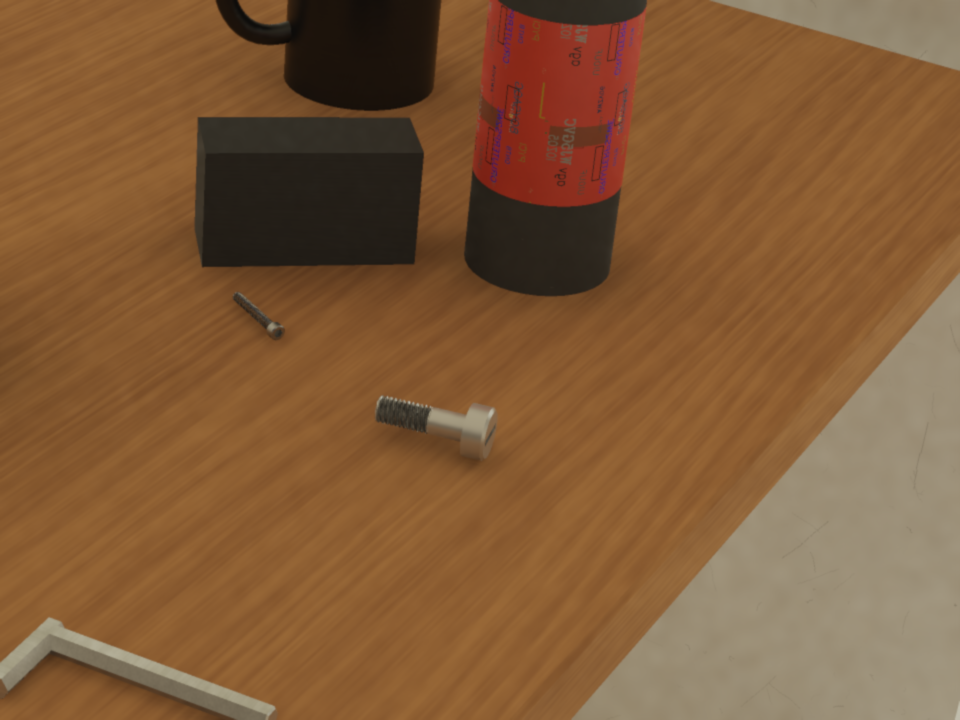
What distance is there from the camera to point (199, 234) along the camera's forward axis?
0.874m

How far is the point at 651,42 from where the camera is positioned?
111.6 cm

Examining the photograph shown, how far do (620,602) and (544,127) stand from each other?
0.701 ft

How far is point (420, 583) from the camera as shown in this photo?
27.59 inches

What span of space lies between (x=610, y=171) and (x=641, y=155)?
14.3cm

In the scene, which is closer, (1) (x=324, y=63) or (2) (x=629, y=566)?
(2) (x=629, y=566)

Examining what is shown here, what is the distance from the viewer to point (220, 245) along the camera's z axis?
2.837ft

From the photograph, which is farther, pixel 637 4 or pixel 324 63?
pixel 324 63

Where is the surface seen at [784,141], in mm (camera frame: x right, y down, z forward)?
(142, -102, 1025)

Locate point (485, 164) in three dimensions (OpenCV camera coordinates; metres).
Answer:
(0.002, -0.076, 0.860)

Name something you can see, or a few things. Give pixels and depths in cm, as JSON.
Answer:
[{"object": "bolt", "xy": [260, 317], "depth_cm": 82.9}, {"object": "hex key", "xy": [127, 672], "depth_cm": 64.1}]

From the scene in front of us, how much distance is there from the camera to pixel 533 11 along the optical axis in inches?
32.14

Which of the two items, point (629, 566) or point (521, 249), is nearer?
point (629, 566)

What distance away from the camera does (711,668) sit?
4.663 feet

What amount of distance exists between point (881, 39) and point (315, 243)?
17.32 inches

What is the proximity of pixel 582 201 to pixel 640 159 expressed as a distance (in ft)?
0.474

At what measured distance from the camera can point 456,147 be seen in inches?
38.82

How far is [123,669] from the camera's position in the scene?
2.105 ft
